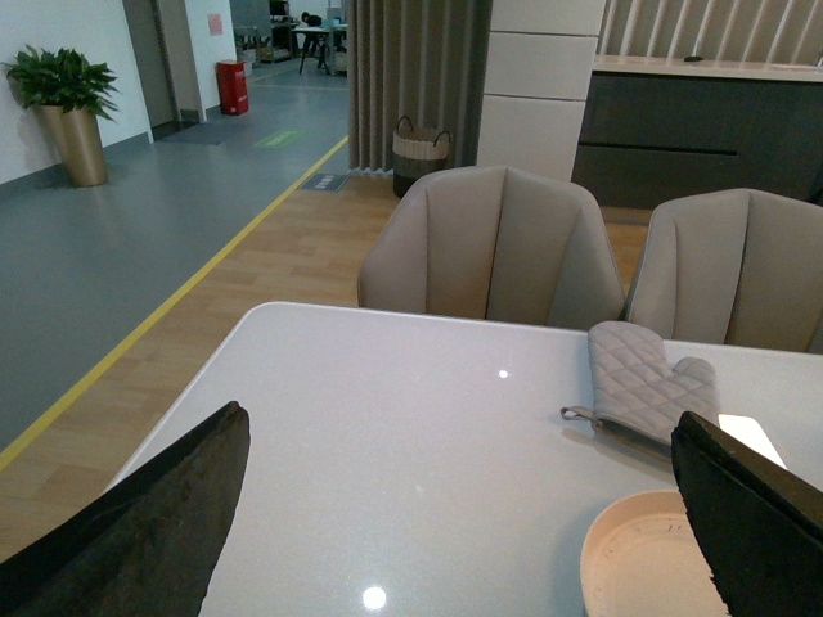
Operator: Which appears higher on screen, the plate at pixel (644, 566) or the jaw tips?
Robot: the jaw tips
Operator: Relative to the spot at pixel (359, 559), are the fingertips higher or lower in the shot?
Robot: higher
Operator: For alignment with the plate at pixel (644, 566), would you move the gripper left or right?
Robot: right
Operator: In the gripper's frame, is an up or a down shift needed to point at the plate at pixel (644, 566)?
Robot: down
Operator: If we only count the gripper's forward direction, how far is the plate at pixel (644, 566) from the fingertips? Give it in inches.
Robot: 7.6
